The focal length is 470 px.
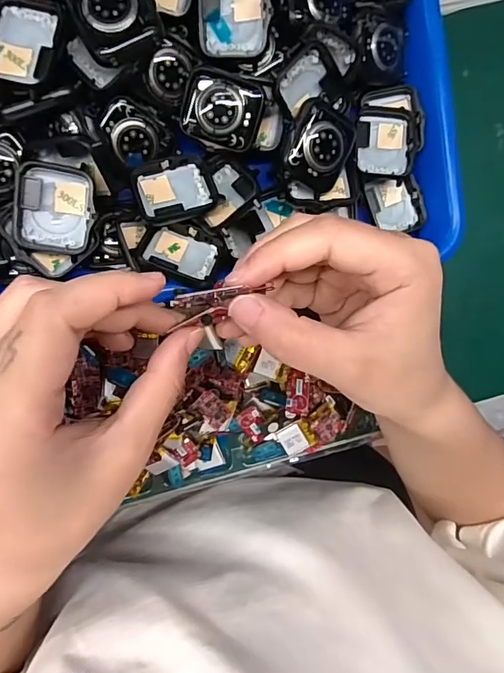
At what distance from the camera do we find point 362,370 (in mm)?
185

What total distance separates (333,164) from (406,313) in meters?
0.107

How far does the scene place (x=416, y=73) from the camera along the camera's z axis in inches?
11.23

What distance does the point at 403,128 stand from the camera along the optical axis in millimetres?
284

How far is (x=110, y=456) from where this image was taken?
166 mm

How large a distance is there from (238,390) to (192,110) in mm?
154

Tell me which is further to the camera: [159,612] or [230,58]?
[230,58]

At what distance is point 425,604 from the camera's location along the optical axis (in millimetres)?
227

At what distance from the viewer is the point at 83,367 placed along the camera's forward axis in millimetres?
241

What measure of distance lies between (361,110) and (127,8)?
142 mm

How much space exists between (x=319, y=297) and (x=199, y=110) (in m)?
0.117

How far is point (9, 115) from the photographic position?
22.3 centimetres

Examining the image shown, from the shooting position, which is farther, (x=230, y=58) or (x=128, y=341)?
(x=230, y=58)

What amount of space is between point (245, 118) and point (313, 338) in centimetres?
13.5

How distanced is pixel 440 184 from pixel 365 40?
0.093 meters

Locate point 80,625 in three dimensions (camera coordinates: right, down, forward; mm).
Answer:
(-85, 143, 230)

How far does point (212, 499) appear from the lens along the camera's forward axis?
33.7 cm

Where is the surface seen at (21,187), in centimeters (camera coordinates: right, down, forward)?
(-11.2, -7.3, 22.7)

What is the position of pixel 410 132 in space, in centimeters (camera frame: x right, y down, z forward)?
(9.6, -12.4, 28.2)

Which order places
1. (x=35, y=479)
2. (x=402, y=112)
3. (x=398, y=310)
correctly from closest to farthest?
1. (x=35, y=479)
2. (x=398, y=310)
3. (x=402, y=112)

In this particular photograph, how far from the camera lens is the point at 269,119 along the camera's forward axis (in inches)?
10.26

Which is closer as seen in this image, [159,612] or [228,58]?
[159,612]

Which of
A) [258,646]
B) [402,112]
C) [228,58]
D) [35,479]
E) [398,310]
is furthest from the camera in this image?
[402,112]
